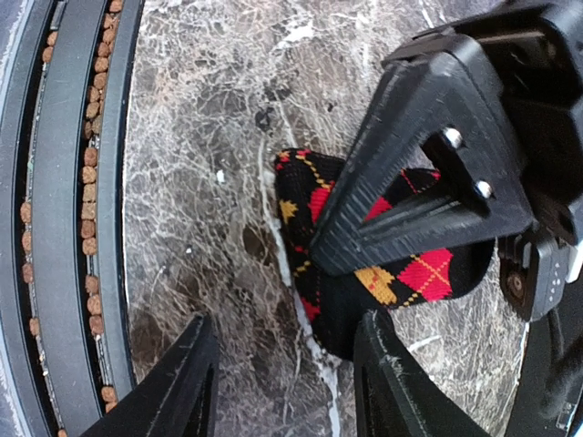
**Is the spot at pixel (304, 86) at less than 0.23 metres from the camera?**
Yes

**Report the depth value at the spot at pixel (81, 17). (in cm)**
Roughly 10.5 centimetres

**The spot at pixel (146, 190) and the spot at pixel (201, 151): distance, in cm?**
Roughly 2.9 centimetres

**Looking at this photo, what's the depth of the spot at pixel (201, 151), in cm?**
Roughly 12.7 centimetres

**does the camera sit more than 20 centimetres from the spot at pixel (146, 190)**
No

